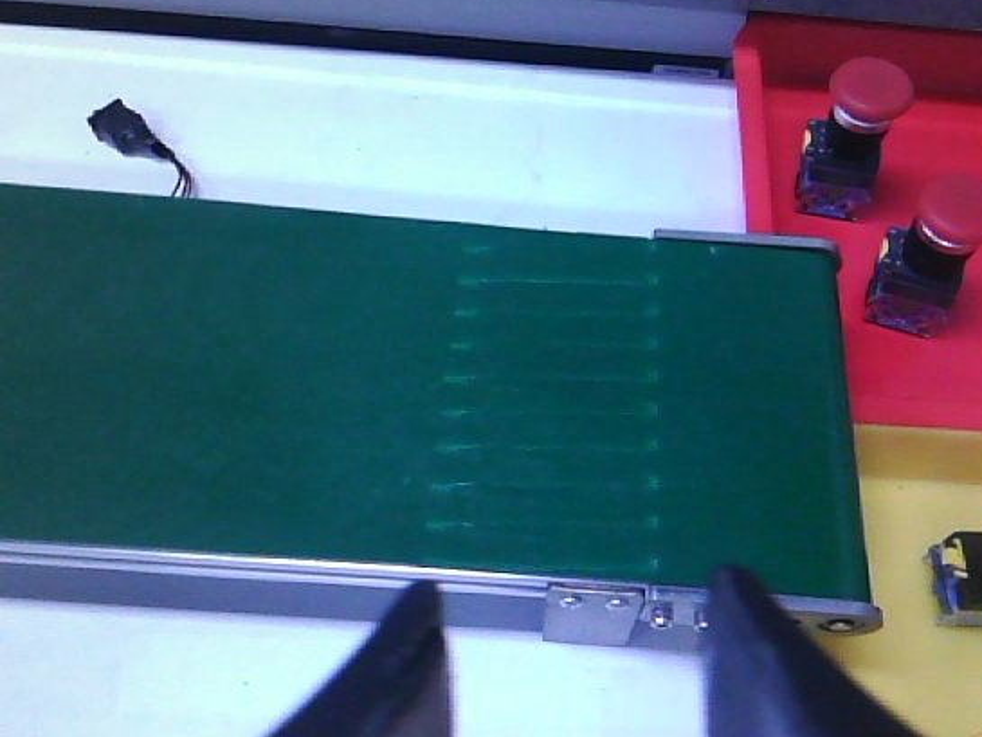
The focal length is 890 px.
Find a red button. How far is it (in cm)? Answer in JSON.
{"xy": [871, 87], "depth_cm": 40.6}
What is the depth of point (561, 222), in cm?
45.9
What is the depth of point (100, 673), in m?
0.339
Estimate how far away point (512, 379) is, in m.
0.334
